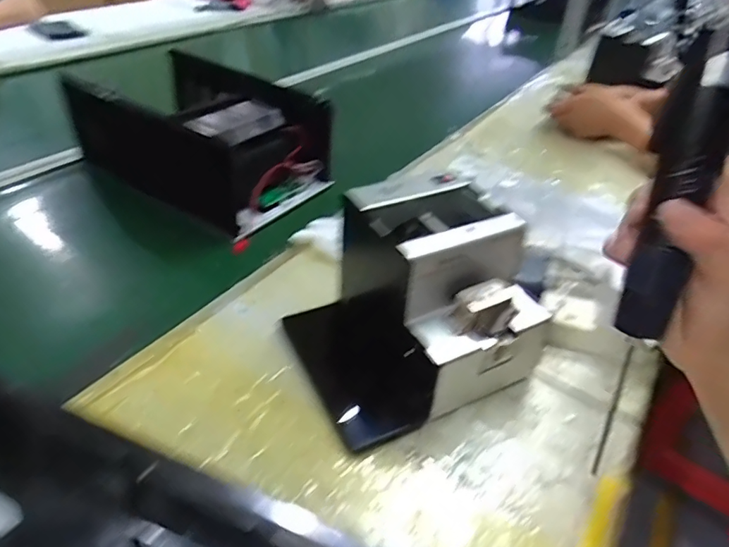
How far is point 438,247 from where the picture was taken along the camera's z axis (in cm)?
42.2

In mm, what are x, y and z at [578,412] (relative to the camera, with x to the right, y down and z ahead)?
(194, 126, 457)

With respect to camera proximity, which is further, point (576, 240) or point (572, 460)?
point (576, 240)

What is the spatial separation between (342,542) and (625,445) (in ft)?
1.04

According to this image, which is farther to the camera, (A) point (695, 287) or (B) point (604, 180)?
(B) point (604, 180)

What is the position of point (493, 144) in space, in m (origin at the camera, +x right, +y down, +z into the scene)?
(0.247, -0.246, 0.961)

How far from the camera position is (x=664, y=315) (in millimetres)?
328

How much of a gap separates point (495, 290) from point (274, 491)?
0.795 feet

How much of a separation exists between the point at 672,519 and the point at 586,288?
0.83 meters

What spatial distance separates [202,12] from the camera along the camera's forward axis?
152.0 centimetres

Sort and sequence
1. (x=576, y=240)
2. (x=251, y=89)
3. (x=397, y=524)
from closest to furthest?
1. (x=397, y=524)
2. (x=576, y=240)
3. (x=251, y=89)

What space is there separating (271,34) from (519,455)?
6.068 feet

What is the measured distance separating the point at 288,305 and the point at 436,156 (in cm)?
48.0

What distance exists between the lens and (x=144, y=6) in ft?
4.91

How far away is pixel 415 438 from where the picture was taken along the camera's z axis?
0.43 metres

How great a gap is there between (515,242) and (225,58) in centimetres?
235.1

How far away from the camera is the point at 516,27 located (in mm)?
1893

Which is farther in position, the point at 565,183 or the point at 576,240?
the point at 565,183

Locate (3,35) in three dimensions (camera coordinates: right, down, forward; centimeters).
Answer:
(-82.4, -54.4, 115.0)

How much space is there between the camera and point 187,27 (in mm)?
1488

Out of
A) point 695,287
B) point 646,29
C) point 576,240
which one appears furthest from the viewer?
point 646,29

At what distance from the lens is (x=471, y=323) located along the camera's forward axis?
42.3 centimetres

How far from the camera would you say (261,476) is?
38.8cm
